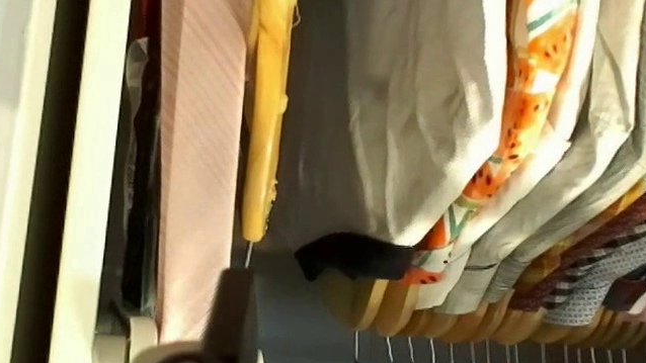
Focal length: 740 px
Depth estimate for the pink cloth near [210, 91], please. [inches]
~14.3 in.

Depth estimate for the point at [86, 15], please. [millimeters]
~364 mm.

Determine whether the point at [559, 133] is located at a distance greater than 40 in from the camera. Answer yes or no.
No.

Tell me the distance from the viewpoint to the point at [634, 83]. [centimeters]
~52.7 cm.

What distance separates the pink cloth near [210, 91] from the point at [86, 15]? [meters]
~0.071 m.

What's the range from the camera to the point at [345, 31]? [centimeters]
~66.5 cm.

